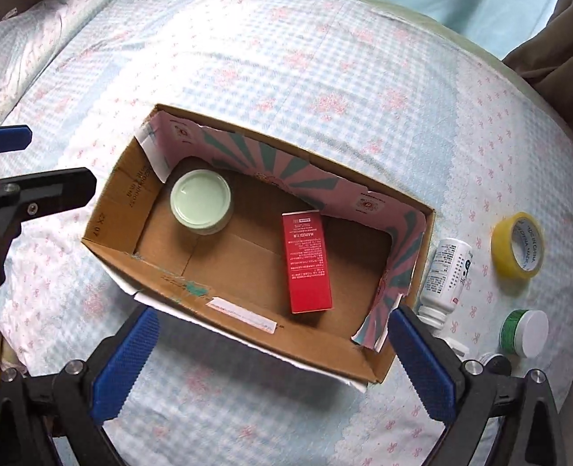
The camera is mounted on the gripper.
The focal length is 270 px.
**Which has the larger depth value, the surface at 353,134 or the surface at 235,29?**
Between the surface at 353,134 and the surface at 235,29, the one lying at greater depth is the surface at 235,29.

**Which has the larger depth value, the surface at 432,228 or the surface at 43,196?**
Between the surface at 432,228 and the surface at 43,196, the one lying at greater depth is the surface at 432,228.

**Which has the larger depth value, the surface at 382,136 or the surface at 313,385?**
Between the surface at 382,136 and the surface at 313,385, the one lying at greater depth is the surface at 382,136.

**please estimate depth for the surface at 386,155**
Looking through the camera, the surface at 386,155 is about 0.345 m away.

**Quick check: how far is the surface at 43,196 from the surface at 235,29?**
A straight line from the surface at 43,196 to the surface at 235,29 would be 0.507 m long.

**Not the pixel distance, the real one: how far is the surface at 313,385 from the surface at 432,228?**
Straight-line distance, the surface at 313,385 to the surface at 432,228: 0.218 m.

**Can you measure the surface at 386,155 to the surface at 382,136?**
Measured point to point, the surface at 386,155 and the surface at 382,136 are 0.030 m apart.

